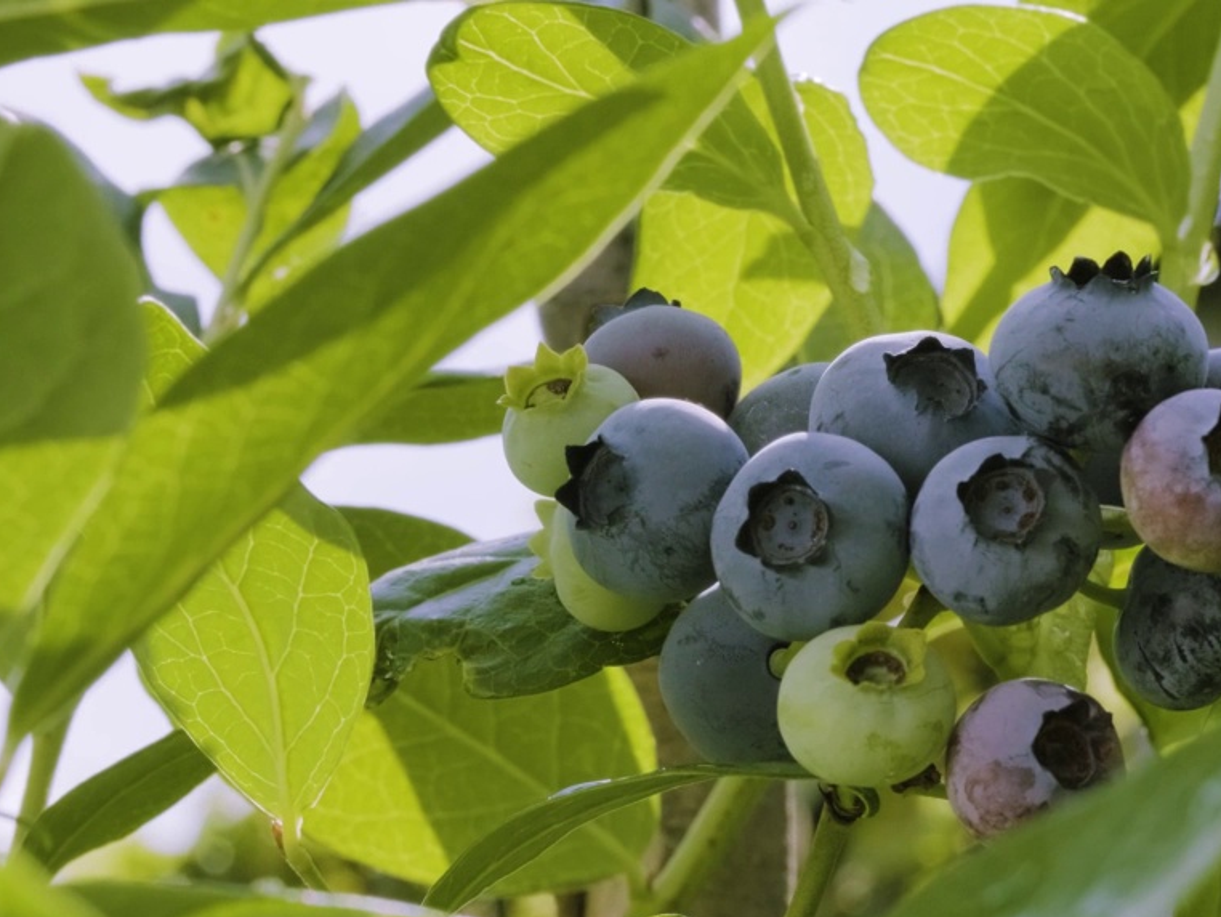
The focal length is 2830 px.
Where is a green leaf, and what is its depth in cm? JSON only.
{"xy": [351, 353], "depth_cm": 17.2}
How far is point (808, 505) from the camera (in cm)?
19.9
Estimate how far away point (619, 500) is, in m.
0.21
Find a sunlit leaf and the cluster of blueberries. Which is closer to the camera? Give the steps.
Sunlit leaf: at (269, 658), depth ≈ 21.9 cm
Cluster of blueberries: at (946, 512), depth ≈ 19.8 cm
Comparison: 19.8 < 21.9
Answer: cluster of blueberries
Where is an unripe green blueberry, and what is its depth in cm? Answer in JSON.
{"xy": [866, 706], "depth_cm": 19.9}
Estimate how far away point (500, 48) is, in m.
0.24
